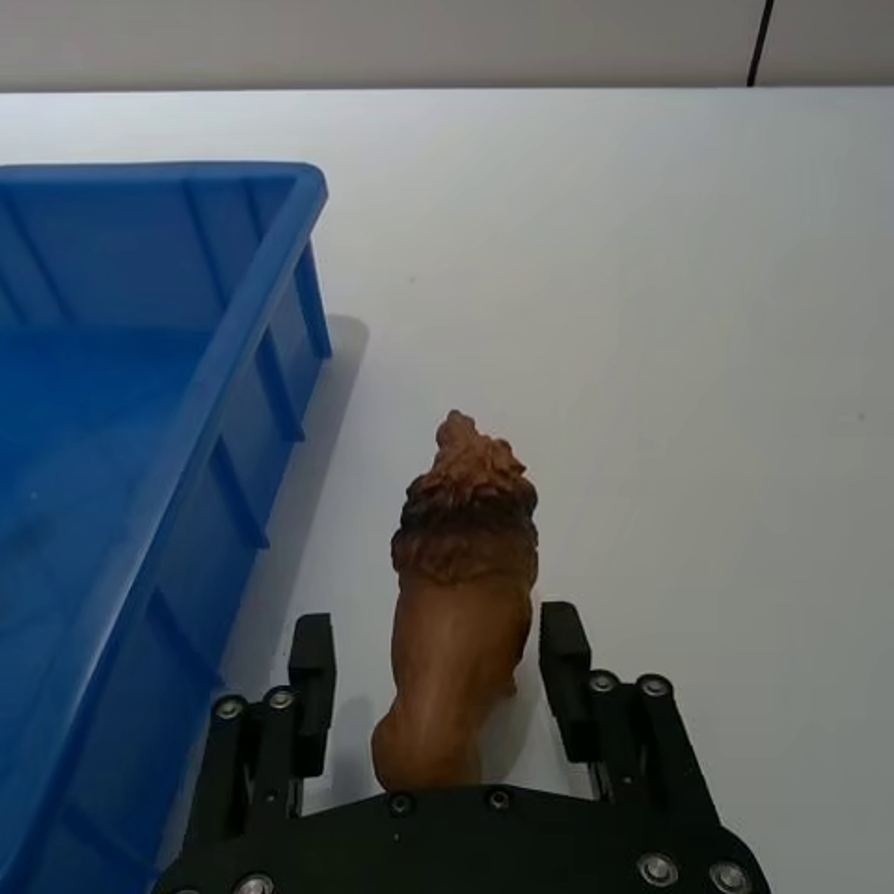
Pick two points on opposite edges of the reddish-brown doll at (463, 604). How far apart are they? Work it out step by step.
Physical size ≈ 3.2 cm
Edge pixels: (397, 597), (532, 612)
Size in pixels = sqrt((532 - 397)^2 + (612 - 597)^2) = 136 px
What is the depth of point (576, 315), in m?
0.310
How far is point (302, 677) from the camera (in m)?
0.154
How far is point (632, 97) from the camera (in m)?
0.441
